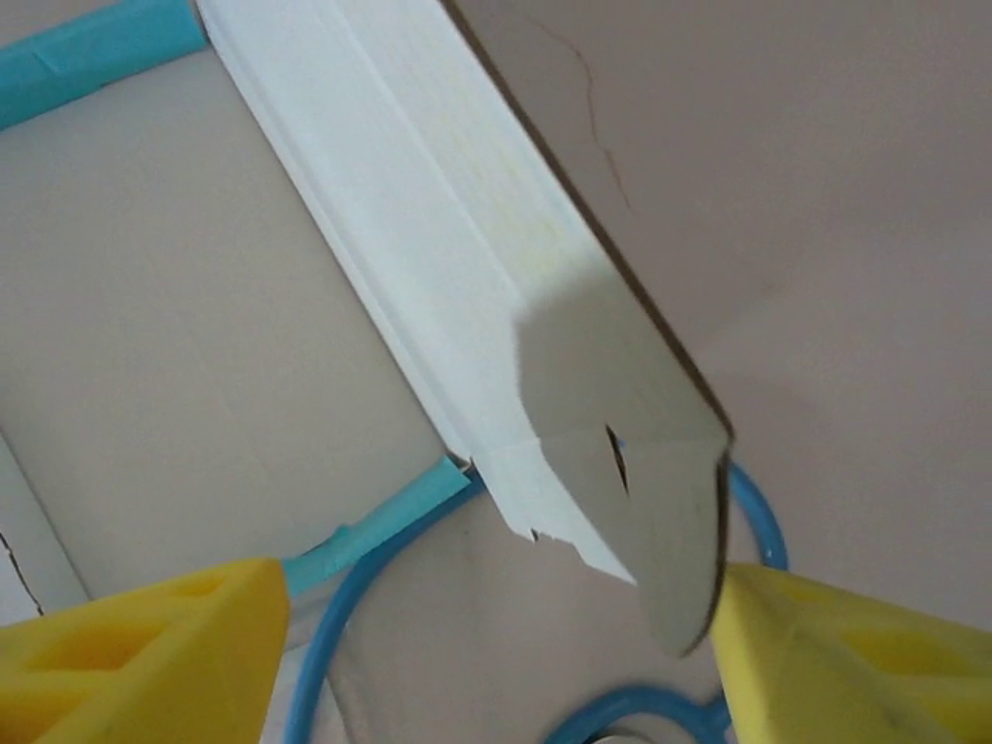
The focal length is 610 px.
Relative to the gripper's fingertips, the blue stethoscope at <704, 721> is positioned 7 centimetres right, 14 centimetres down and 7 centimetres forward.
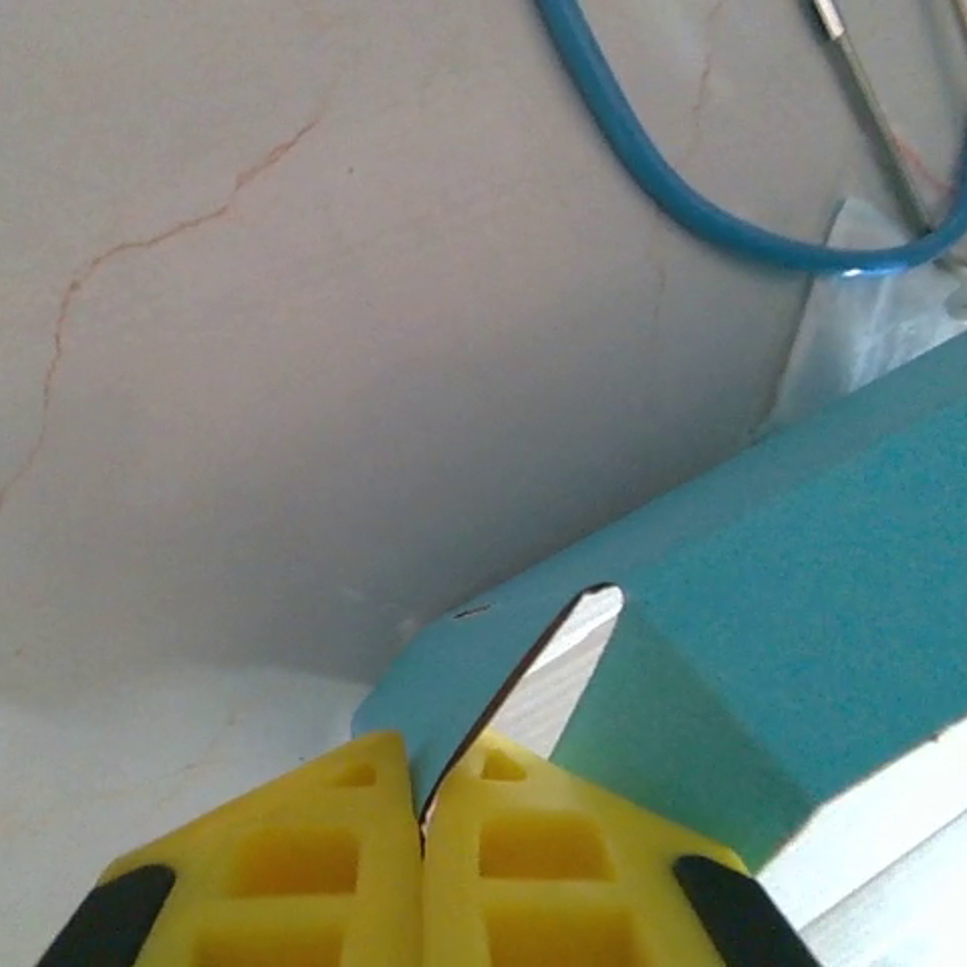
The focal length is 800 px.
Relative to the gripper's fingertips, the blue looped tube at <712, 222> is positioned 8 centimetres right, 4 centimetres up and 17 centimetres forward.
